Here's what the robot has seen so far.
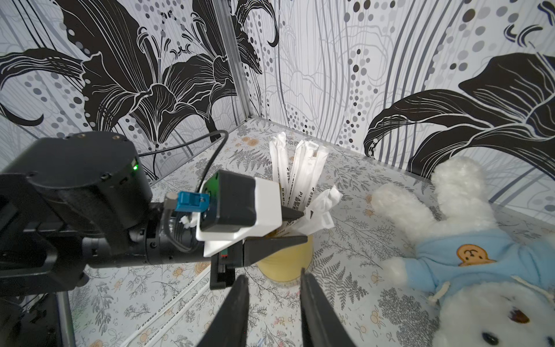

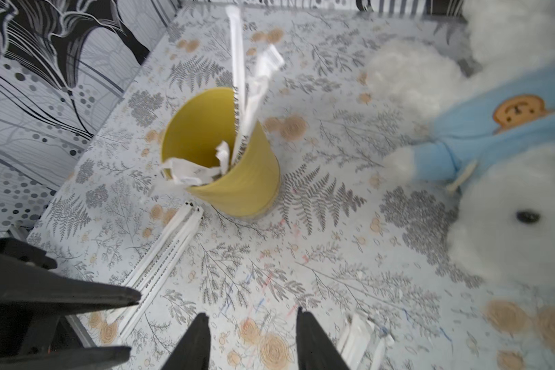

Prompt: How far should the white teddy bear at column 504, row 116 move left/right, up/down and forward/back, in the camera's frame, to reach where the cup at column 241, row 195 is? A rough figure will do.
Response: Left 25 cm, down 7 cm, forward 5 cm

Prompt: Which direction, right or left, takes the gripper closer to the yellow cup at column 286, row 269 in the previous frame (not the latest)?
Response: Right

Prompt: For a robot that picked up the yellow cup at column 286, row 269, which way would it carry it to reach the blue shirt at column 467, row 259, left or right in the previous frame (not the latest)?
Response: Right

